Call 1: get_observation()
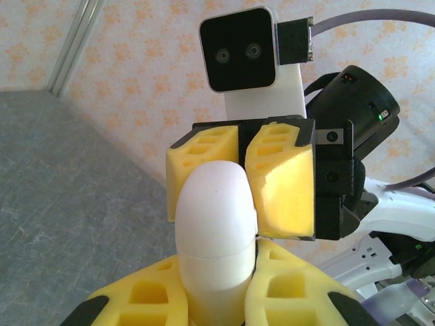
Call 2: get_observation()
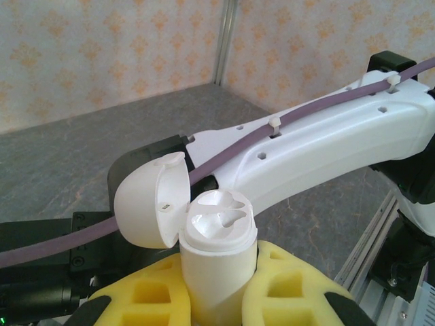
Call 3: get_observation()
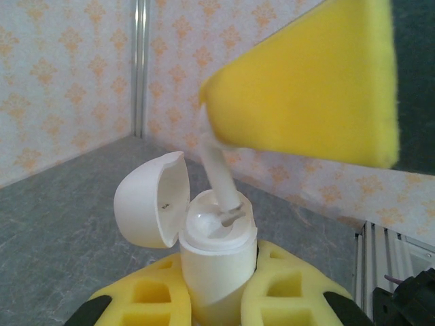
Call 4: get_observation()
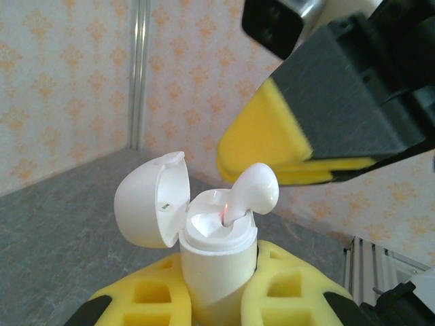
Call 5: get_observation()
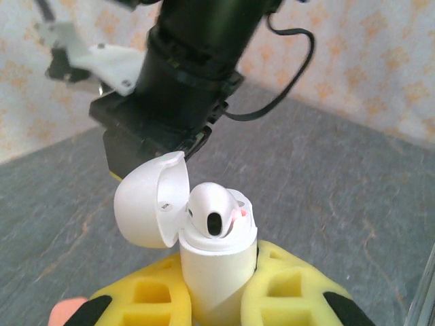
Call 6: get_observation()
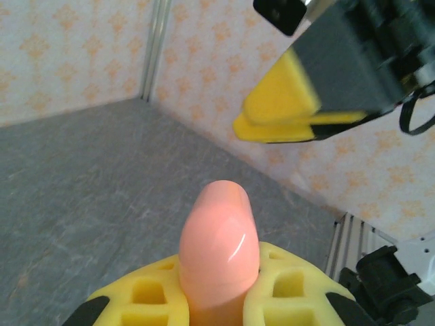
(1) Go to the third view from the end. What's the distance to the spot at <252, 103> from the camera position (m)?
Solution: 0.106m
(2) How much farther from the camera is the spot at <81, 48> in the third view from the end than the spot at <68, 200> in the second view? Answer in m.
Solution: 0.147m
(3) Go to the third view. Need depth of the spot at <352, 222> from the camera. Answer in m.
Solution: 0.691m
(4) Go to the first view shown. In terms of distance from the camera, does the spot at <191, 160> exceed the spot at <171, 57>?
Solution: no
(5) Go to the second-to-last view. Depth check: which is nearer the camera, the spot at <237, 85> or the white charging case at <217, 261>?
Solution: the white charging case at <217, 261>
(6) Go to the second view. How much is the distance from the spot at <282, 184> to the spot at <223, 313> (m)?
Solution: 0.120m
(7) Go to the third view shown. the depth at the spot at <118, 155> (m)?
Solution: 0.749m
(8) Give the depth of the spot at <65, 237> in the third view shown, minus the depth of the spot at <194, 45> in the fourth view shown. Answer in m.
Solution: -0.233m
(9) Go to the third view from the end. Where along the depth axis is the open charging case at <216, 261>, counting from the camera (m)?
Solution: 0.061m
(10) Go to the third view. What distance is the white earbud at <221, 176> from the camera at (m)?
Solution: 0.070m
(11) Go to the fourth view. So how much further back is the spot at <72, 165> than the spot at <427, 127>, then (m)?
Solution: 0.625m
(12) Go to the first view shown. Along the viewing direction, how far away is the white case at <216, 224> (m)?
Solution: 0.062m
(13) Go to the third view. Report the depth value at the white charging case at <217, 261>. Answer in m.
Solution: 0.062m
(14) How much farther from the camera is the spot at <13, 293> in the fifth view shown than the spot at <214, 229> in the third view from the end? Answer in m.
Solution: 0.283m
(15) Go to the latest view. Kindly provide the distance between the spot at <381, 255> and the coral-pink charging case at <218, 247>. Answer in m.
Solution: 0.436m
